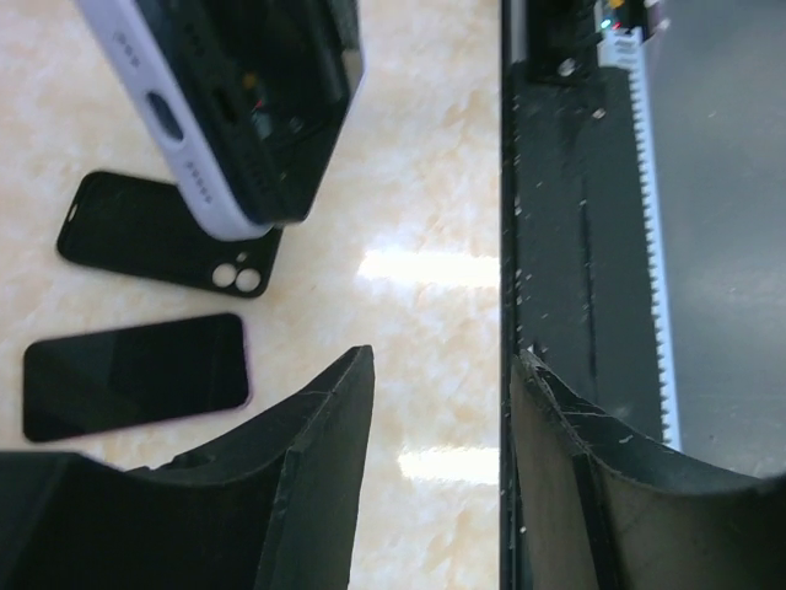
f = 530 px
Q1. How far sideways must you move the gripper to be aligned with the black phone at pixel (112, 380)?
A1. left: 22.3 cm

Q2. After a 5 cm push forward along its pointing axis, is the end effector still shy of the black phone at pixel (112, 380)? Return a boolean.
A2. true

